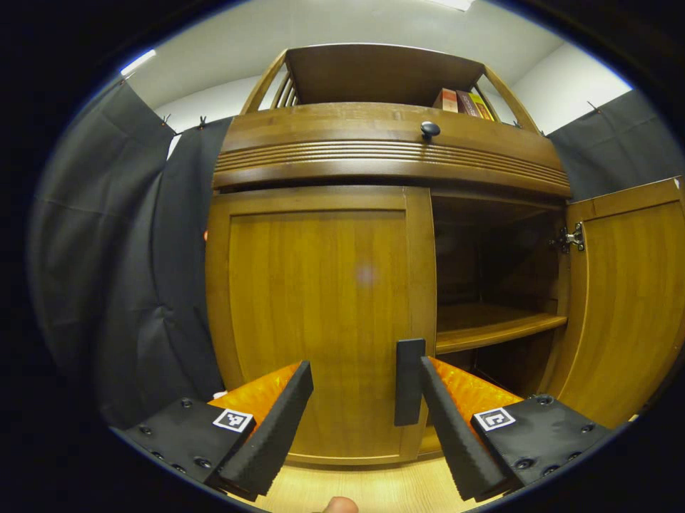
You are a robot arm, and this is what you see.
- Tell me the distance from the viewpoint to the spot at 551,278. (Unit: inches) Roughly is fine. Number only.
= 11
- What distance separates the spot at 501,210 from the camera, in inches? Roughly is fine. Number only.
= 12
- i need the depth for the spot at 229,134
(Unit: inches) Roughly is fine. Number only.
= 10
